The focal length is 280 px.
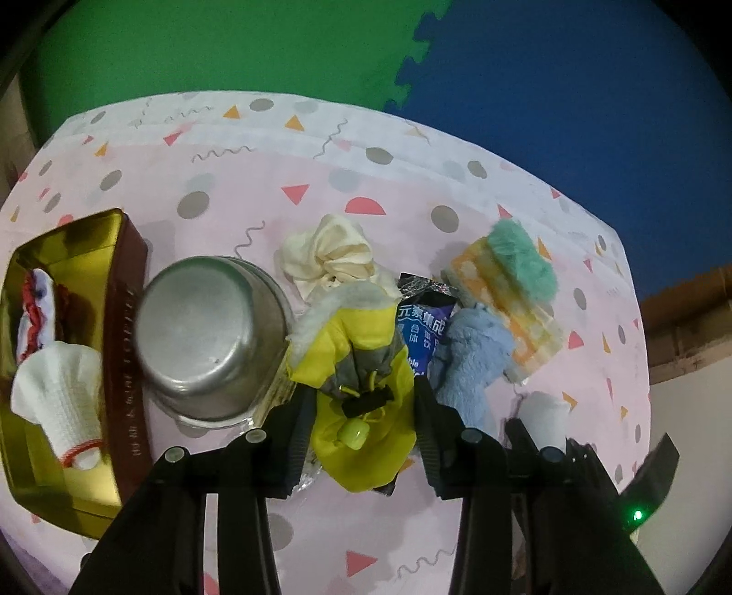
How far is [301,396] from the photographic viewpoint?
100 millimetres

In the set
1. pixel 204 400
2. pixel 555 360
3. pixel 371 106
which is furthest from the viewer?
pixel 371 106

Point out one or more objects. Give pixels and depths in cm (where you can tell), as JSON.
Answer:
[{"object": "brown wall", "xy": [124, 293], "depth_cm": 14.4}, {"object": "white glove", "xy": [60, 394]}, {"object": "upturned steel bowl", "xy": [206, 339], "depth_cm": 14.4}, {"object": "cream scrunchie", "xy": [330, 256], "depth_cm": 17.3}, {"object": "dark snack packet", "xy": [421, 325], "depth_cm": 19.8}]

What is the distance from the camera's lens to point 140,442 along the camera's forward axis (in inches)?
5.19

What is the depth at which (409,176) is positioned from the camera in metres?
0.283

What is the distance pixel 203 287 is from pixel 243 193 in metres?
0.120

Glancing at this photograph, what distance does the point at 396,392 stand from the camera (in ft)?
0.370

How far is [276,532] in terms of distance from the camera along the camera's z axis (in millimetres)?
146

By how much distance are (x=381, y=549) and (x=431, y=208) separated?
1.043 ft

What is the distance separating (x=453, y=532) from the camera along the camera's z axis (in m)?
0.173

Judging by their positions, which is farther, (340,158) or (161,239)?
(340,158)

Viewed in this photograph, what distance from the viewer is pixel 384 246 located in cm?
24.5

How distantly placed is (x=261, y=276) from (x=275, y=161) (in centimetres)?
13.3

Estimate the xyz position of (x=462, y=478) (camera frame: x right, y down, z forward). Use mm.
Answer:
(26, 45, 63)

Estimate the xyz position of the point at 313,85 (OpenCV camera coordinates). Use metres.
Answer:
(-0.069, -0.304, 0.286)

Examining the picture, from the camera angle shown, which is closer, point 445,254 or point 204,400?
point 204,400

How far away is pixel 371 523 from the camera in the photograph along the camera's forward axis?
16.6 cm

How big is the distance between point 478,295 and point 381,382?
0.499 ft
